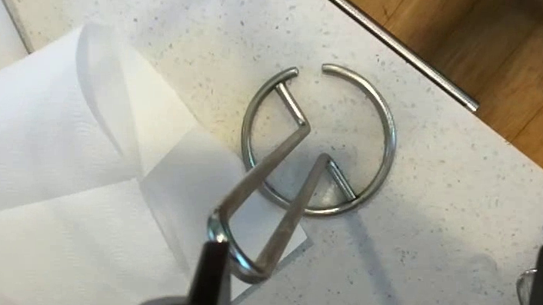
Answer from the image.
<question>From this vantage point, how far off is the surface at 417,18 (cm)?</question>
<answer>I'd say 134.6 centimetres.</answer>
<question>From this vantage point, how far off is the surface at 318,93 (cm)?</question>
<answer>I'd say 50.0 centimetres.</answer>
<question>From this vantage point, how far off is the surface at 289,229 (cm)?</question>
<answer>I'd say 27.9 centimetres.</answer>
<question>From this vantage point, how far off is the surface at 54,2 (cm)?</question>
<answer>I'd say 53.7 centimetres.</answer>
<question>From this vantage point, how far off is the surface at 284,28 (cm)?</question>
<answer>I'd say 49.8 centimetres.</answer>
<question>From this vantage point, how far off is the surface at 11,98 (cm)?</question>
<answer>I'd say 48.0 centimetres.</answer>
